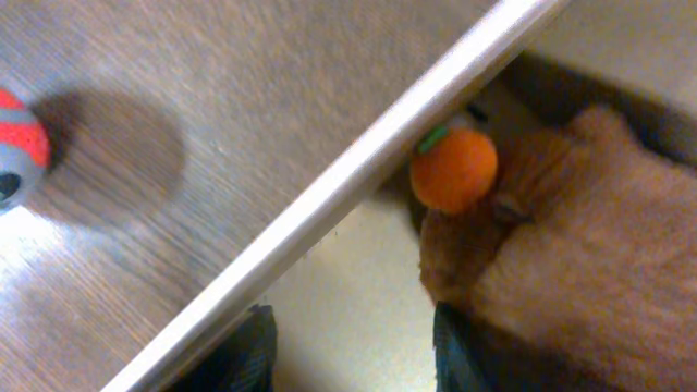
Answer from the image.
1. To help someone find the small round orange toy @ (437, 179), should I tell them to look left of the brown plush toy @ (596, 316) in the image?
yes
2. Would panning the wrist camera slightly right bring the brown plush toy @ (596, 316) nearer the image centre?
yes
